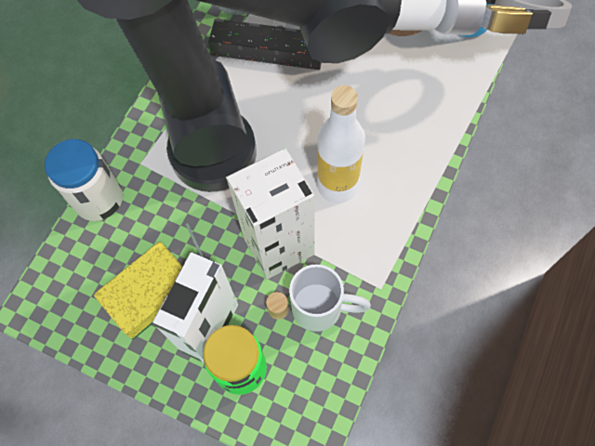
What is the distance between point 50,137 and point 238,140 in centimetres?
139.5

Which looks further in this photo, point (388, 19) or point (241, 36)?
point (241, 36)

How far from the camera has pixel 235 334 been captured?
751 millimetres

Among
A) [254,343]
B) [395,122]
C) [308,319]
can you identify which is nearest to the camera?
[254,343]

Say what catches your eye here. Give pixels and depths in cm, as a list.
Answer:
- box (196, 306): 70.2 cm
- mug (321, 297): 87.6 cm

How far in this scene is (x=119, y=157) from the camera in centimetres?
97.0

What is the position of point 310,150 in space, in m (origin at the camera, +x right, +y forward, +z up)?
(0.019, 0.965, 0.109)

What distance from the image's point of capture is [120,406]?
1.72 meters

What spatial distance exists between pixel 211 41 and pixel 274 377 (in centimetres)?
52.1

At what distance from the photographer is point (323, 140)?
31.52 inches

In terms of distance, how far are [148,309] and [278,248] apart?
7.57 inches

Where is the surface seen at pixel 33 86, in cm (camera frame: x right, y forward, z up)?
(-86.5, 211.4, 44.7)

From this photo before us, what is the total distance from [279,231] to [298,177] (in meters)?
0.07

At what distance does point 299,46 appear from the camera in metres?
0.99

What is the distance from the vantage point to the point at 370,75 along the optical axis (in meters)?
1.01

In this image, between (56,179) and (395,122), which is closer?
(56,179)

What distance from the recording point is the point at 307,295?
0.88 metres

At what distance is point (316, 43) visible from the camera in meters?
0.73
